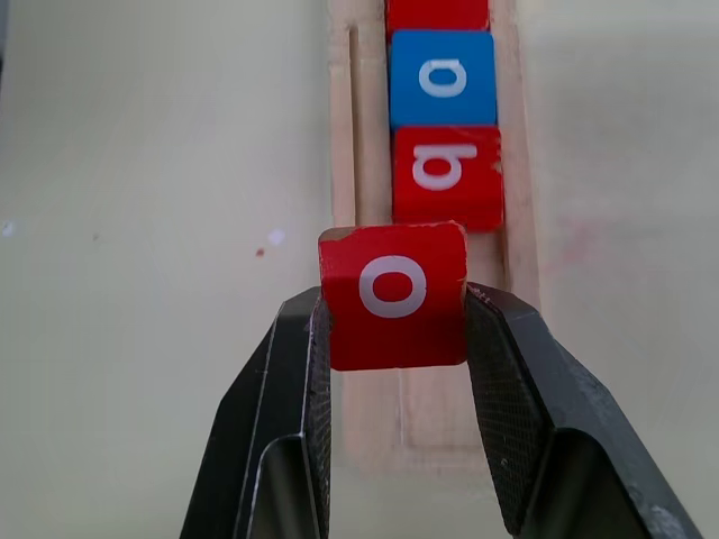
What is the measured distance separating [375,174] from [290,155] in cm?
2.9

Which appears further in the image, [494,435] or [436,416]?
[436,416]

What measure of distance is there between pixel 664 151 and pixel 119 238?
168 mm

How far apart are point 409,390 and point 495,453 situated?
0.154ft

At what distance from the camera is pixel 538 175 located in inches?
5.11

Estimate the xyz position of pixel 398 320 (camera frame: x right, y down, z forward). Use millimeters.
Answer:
(9, 11, 92)

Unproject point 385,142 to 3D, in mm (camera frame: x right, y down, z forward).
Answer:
(9, -37, 129)

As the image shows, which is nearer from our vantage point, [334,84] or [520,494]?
[520,494]

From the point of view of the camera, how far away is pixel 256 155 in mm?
139

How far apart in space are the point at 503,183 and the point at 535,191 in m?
0.01

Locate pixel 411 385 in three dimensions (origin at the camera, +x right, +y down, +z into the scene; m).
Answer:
(0.016, 0.032, 0.122)

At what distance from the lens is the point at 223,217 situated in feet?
0.45

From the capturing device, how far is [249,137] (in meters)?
0.14

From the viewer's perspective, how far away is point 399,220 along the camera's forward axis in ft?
0.40

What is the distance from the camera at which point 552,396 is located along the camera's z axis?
0.198 feet

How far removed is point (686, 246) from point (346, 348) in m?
0.10

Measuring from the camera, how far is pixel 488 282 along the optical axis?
0.12 meters

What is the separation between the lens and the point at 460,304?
9.1cm

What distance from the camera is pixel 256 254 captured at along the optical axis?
0.14 metres

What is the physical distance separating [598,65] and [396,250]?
3.83 inches

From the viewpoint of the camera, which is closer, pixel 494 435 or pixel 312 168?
pixel 494 435
